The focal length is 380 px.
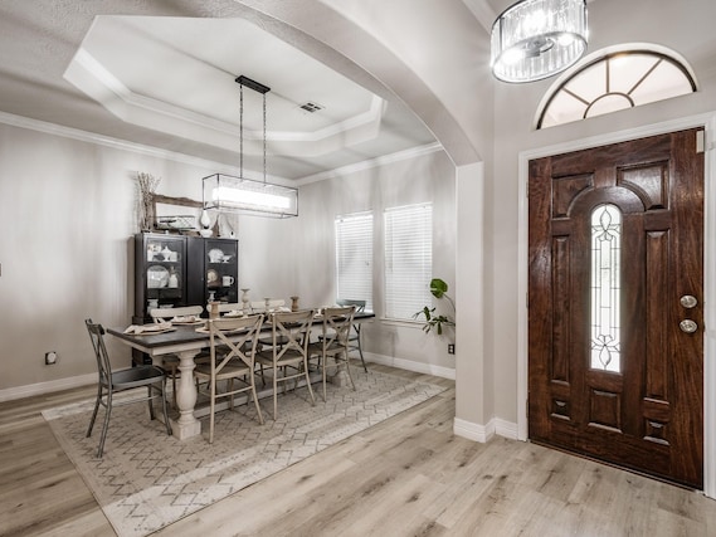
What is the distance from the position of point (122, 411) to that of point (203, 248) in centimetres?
214

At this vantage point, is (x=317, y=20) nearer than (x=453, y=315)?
Yes

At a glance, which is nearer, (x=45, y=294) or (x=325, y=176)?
(x=45, y=294)

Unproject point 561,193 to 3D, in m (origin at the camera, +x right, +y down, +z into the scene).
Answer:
(1.48, -0.55, 2.75)

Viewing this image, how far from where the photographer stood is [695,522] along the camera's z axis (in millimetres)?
1999

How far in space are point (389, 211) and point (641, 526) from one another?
13.5ft

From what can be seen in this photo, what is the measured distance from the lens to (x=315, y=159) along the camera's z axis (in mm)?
5358

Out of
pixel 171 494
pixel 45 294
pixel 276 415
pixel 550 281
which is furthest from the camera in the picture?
pixel 45 294

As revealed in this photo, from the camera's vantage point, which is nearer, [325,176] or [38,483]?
[38,483]

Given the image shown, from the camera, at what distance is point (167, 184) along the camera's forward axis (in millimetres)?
5010

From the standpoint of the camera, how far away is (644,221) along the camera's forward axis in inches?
95.4

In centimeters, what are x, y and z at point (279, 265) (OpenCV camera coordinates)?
(-130, -4, 629)

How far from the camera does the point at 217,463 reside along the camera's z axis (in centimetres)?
261

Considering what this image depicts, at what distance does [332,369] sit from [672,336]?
11.1 ft

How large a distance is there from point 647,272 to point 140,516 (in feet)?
10.9

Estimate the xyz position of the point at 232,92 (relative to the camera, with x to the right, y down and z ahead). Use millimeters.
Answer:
(-1307, -1829, 3915)

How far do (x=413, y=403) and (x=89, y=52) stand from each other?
14.0 ft

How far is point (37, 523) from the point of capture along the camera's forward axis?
2.00 m

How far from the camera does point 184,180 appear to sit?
516 cm

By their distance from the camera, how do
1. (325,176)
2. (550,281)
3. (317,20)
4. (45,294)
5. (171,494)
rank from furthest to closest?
(325,176) > (45,294) > (550,281) > (171,494) > (317,20)

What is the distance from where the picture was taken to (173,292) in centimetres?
471

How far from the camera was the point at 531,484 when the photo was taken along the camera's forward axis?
2359 millimetres

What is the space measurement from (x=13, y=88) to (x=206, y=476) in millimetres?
3676
